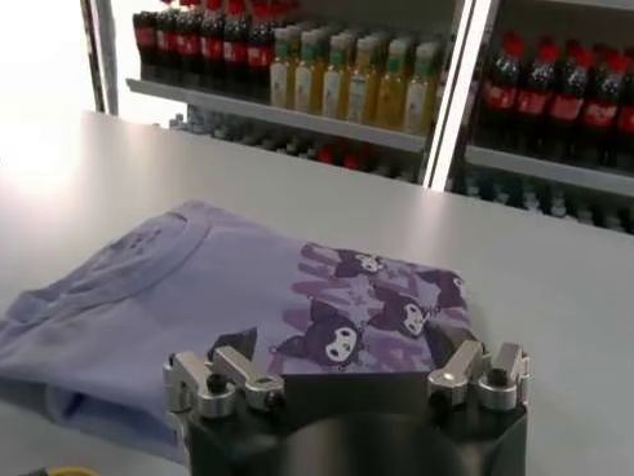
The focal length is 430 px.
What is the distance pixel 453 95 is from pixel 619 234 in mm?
497

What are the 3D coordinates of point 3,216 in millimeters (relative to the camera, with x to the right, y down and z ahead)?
(-287, -19, 400)

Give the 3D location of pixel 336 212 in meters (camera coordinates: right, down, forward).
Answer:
(0.022, -0.027, 0.466)

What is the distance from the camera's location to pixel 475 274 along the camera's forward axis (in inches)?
15.13

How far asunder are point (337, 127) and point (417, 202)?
63.4 centimetres

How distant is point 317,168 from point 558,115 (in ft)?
2.184

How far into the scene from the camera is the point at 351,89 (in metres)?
1.067

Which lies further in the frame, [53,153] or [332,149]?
[332,149]

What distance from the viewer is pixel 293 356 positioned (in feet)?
0.879

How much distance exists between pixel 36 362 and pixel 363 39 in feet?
3.313

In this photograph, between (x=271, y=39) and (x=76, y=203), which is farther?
(x=271, y=39)

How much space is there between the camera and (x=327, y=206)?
480 mm

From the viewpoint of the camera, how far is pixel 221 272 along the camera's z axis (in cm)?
31.2

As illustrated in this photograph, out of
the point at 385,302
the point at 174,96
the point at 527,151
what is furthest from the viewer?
the point at 174,96

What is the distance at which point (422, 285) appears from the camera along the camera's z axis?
32.3cm

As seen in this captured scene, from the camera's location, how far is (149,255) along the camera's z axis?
0.308 meters

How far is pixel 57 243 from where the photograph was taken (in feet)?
1.215

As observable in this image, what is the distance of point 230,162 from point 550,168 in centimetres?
75.5

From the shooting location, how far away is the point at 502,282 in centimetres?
37.8

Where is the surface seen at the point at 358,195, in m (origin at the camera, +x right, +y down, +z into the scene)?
(0.050, -0.050, 0.512)

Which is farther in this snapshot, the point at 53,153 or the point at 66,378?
the point at 53,153

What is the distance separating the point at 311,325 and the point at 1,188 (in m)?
0.375

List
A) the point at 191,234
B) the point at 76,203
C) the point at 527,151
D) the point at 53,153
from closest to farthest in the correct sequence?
the point at 191,234 → the point at 76,203 → the point at 53,153 → the point at 527,151
